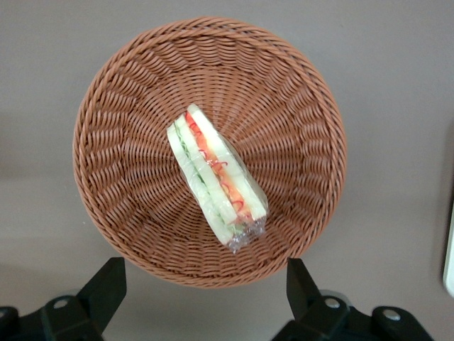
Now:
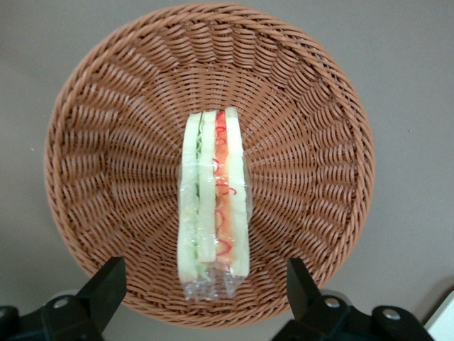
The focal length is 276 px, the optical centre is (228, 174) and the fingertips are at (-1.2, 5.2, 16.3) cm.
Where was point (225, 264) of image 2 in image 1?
[245, 216]
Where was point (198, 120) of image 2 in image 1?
[174, 129]
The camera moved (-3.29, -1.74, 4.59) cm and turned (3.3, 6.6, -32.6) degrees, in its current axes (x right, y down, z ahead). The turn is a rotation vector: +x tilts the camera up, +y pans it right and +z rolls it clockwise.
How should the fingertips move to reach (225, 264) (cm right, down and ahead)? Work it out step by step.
Match in image 1: (245, 216)
Lens distortion: small
Without the rotation = (245, 216) rotated by (-3.3, -6.6, 32.6) degrees = (185, 226)
Shift in x = 185 - 225 = -40 px
Pixels from centre = 185 - 228 = -43 px
Depth = (focal length · move right - pixels from centre · move ahead) / shift = (276 · (-3.29) - (-43) · 4.59) / (-40) = (-908.04 - (-197.37)) / (-40) = -710.67 / (-40) = 17.8 cm
Right of the camera = (x - centre x) · depth / focal length = (225 - 228) · 17.8 / 276 = -0.2 cm
Down from the camera = (y - centre y) · depth / focal length = (264 - 174) · 17.8 / 276 = 5.8 cm
From the fingertips = (right, down, depth) - fingertips = (-0.2, 5.8, 17.8) - (-1.2, 5.2, 16.3) = (1.0, 0.6, 1.5) cm
Between the fingers? maybe
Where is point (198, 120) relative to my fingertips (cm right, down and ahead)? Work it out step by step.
Match in image 1: (174, 129)
Lens distortion: small
Without the rotation = (174, 129) rotated by (-3.3, -6.6, 32.6) degrees = (172, 112)
Shift in x = 172 - 198 = -26 px
Pixels from centre = 172 - 228 = -56 px
Depth = (focal length · move right - pixels from centre · move ahead) / shift = (276 · (-3.29) - (-56) · 4.59) / (-26) = (-908.04 - (-257.04)) / (-26) = -651 / (-26) = 25.0 cm
Right of the camera = (x - centre x) · depth / focal length = (198 - 228) · 25.0 / 276 = -2.7 cm
Down from the camera = (y - centre y) · depth / focal length = (120 - 174) · 25.0 / 276 = -4.9 cm
From the fingertips = (right, down, depth) - fingertips = (-2.7, -4.9, 25.0) - (-1.2, 5.2, 16.3) = (-1.5, -10.1, 8.7) cm
Between the fingers? no
